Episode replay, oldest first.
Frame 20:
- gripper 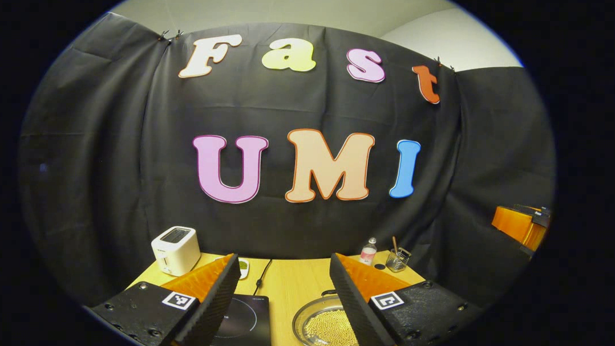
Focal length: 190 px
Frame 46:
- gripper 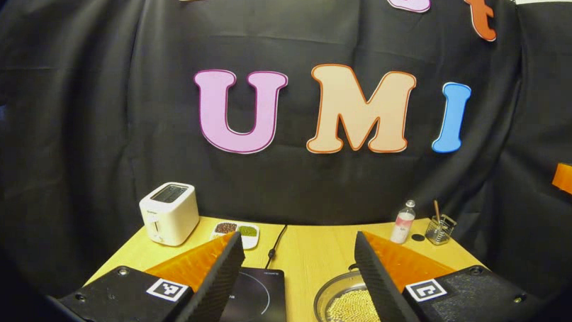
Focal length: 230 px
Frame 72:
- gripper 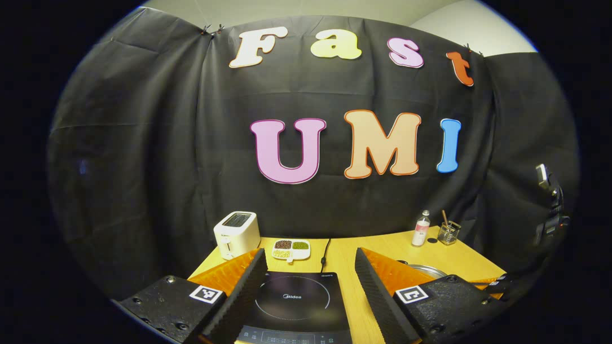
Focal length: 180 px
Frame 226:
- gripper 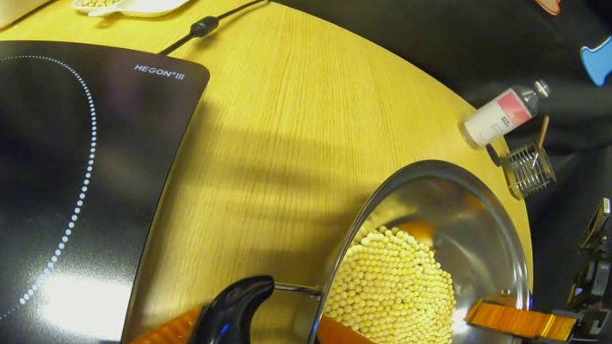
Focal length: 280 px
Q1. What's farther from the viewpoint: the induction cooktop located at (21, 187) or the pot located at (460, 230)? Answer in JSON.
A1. {"result": "pot"}

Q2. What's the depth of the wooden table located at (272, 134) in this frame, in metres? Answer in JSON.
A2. {"result_m": 0.217}

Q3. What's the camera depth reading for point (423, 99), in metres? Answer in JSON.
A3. {"result_m": 0.389}

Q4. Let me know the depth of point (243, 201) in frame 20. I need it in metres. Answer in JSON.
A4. {"result_m": 0.664}

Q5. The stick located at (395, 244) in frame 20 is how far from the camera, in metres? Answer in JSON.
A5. {"result_m": 0.707}

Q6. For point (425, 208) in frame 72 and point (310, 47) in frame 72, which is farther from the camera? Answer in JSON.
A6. {"result": "point (425, 208) in frame 72"}

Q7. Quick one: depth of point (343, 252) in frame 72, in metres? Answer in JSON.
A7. {"result_m": 0.657}

